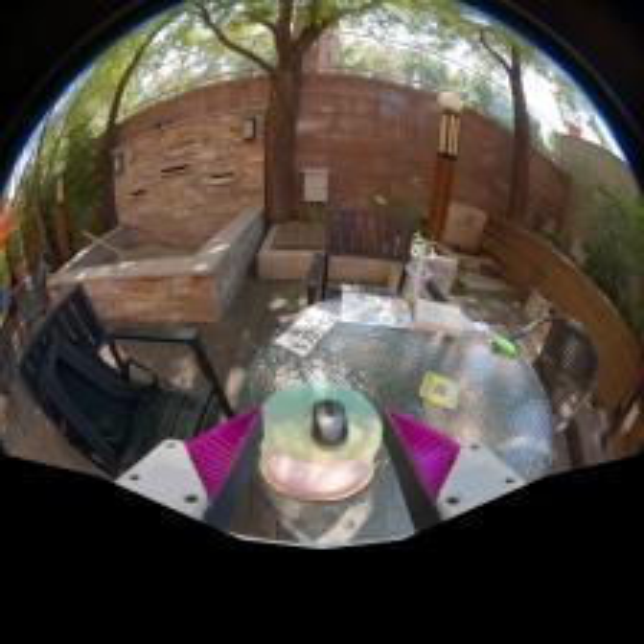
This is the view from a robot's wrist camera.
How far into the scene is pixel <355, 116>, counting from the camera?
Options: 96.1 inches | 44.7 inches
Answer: 96.1 inches
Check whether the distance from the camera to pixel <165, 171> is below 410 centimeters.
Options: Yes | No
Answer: Yes
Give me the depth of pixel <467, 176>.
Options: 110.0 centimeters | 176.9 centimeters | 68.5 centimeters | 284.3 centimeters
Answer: 284.3 centimeters
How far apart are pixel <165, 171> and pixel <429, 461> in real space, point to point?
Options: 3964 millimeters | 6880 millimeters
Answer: 3964 millimeters
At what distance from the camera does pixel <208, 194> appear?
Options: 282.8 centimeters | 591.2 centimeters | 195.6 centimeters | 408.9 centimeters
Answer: 282.8 centimeters
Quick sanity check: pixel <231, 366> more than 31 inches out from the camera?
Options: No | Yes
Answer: Yes
